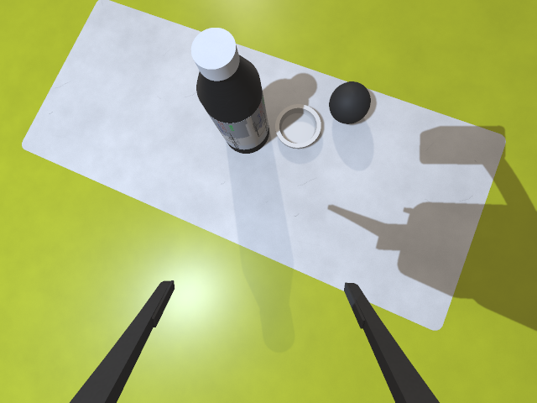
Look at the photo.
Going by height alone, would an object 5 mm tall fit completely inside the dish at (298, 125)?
yes
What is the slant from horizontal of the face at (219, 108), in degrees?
roughly 64°
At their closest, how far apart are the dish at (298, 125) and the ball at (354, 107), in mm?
roughly 13 mm
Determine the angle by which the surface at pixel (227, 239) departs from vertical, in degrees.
roughly 88°
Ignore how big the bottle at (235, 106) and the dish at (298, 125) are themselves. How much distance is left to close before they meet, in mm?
roughly 7 mm
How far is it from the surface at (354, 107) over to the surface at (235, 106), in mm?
roughly 129 mm
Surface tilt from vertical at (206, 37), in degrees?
roughly 90°
